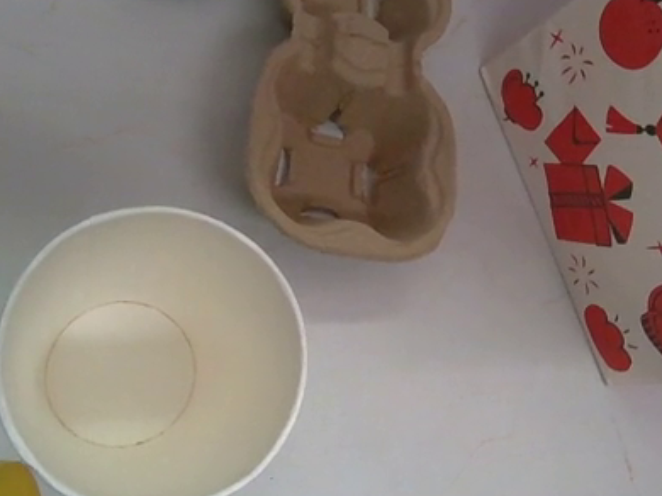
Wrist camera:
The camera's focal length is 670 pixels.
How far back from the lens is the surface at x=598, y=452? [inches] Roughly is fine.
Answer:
15 in
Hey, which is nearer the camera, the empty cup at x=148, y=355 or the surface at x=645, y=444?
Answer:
the empty cup at x=148, y=355
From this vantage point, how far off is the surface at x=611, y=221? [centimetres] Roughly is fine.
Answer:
35 cm
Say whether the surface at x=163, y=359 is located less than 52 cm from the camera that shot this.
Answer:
yes
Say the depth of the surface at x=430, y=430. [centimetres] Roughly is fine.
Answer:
34 cm
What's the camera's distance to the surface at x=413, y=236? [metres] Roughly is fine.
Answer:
0.31 m
